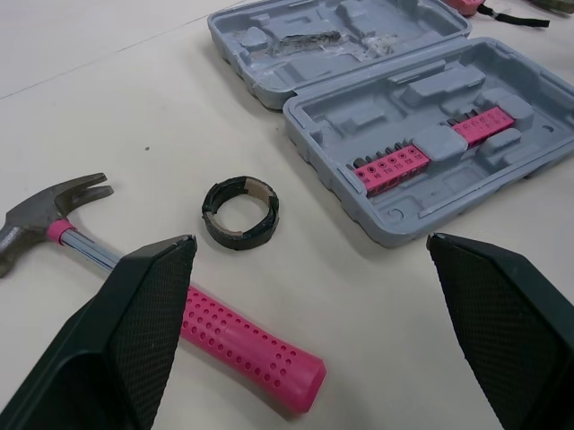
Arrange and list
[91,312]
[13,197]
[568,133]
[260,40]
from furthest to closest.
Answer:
[260,40], [568,133], [13,197], [91,312]

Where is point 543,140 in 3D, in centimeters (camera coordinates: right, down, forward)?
(17.4, -5.2, 23.4)

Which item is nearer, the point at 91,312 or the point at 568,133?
the point at 91,312

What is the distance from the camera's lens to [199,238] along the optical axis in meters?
0.196

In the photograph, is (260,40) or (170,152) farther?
(260,40)

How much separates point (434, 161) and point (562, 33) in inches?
10.25

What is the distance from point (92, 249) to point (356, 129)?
173mm

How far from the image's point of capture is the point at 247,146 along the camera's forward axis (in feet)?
0.779

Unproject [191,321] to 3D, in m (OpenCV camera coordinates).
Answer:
(-0.041, 0.046, 0.154)

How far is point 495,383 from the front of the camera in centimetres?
7.3

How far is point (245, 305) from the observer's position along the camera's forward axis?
17.4cm

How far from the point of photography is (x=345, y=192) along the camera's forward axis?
0.636 ft

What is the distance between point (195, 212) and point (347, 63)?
18.4 cm

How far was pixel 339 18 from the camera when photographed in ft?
1.067

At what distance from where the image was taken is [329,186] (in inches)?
8.24

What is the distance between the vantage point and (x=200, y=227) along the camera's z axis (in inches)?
7.90

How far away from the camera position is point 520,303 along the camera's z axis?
64 mm

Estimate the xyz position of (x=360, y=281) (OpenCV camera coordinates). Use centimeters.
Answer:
(3.8, 3.4, 18.1)

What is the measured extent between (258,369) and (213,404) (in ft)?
0.080

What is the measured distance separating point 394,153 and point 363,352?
117 mm

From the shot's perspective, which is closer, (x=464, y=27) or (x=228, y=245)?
(x=228, y=245)

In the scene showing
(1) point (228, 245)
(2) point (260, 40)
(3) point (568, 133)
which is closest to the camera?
(1) point (228, 245)

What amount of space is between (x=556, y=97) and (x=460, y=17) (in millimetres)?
106
